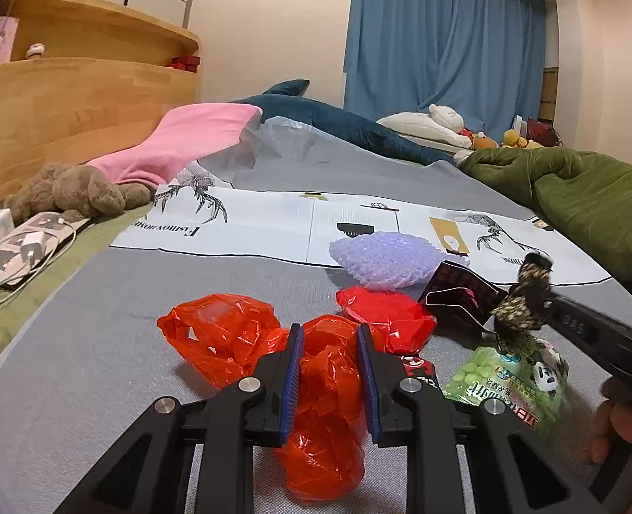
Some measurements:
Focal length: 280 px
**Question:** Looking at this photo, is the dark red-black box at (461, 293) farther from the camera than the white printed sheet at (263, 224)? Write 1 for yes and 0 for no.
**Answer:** 0

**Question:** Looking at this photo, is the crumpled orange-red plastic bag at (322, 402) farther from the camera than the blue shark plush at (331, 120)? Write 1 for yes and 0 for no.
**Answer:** 0

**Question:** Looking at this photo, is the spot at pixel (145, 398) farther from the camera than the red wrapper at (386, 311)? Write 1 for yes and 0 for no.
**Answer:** 0

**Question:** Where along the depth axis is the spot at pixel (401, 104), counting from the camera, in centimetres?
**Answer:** 165.5 centimetres

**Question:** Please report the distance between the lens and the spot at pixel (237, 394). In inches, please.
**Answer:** 2.9 inches

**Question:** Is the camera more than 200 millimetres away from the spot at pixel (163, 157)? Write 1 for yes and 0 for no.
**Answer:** 1

